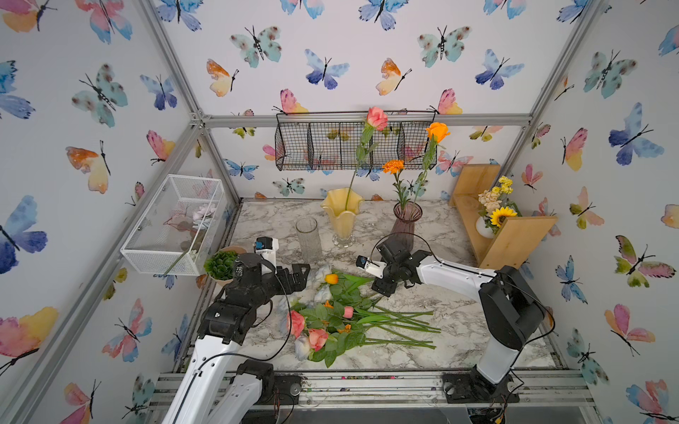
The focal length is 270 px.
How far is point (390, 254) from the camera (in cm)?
74.6
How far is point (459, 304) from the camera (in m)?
0.921
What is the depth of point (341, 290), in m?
0.917
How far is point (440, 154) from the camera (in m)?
1.091
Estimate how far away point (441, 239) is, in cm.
110.0
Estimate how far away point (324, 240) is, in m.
1.100
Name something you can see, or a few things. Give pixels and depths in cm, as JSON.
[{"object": "orange marigold flower", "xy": [393, 166], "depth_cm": 84.3}, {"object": "pink rose tall stem", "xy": [377, 119], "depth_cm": 81.2}, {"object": "sunflower bouquet in white vase", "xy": [494, 211], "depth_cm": 83.7}, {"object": "clear glass vase", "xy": [307, 227], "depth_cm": 95.1}]
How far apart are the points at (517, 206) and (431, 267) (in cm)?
70.5
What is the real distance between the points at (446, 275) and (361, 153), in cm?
49.2
